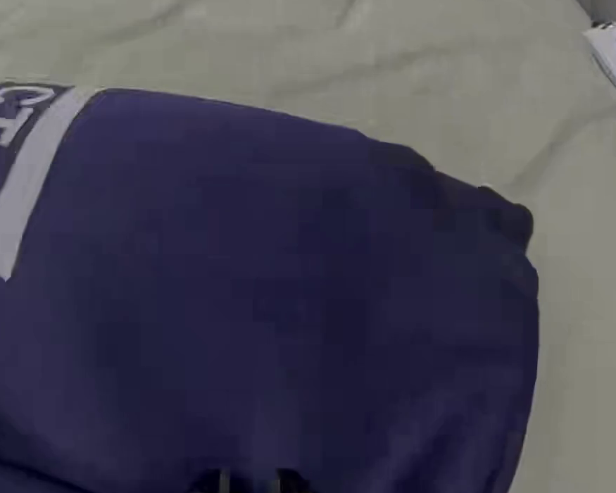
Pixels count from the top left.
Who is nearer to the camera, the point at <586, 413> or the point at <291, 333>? The nearer one is the point at <291, 333>.
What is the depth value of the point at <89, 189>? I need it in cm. Approximately 11.1 centimetres.
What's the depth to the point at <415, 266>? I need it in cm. Maybe 13.5 centimetres.
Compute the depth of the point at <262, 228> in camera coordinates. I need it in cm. Roughly 12.2 centimetres from the viewpoint.
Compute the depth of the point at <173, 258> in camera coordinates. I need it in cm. The point at <173, 258> sits about 11.2 centimetres away.
